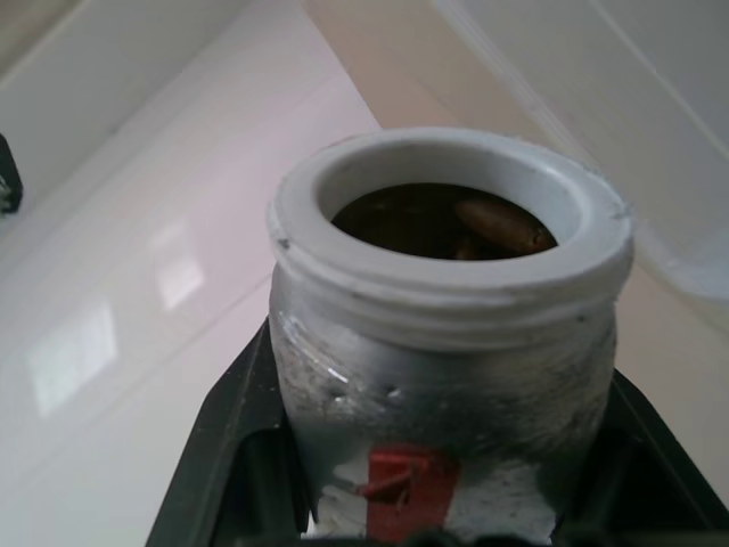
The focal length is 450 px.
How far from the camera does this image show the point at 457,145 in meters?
0.063

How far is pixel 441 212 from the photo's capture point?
2.66 inches

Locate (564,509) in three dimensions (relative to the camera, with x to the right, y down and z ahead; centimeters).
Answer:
(2.9, 3.5, 6.5)

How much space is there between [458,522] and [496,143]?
0.053m

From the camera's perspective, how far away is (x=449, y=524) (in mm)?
62

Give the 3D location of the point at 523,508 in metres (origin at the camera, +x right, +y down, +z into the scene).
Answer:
(0.022, 0.032, 0.062)

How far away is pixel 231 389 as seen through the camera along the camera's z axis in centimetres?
6.6

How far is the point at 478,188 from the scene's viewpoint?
0.212 ft

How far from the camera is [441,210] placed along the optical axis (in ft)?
0.221

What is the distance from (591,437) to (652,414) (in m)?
0.011

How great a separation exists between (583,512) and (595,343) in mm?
27

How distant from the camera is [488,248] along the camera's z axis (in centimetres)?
6.7

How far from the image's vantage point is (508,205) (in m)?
0.064

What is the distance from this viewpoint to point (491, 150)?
6.2 centimetres

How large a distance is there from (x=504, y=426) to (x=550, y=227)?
0.089ft

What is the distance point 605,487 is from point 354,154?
5.9cm

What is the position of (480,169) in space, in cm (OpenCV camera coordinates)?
(1.6, -1.5, 6.4)
